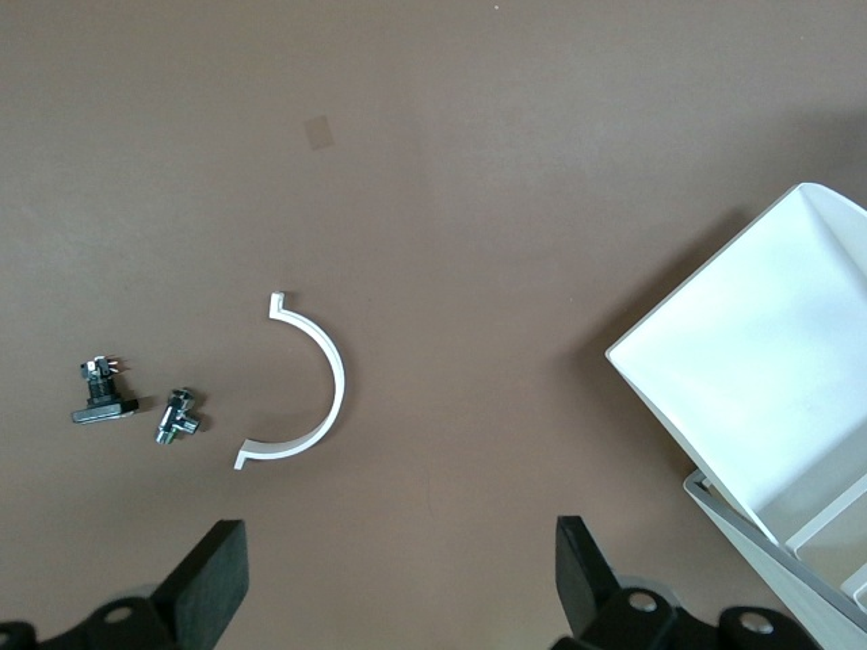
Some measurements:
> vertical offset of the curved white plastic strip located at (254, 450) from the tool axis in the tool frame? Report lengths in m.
down 0.102
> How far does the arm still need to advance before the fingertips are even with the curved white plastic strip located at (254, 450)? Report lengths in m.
0.393
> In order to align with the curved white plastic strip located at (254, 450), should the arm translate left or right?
left
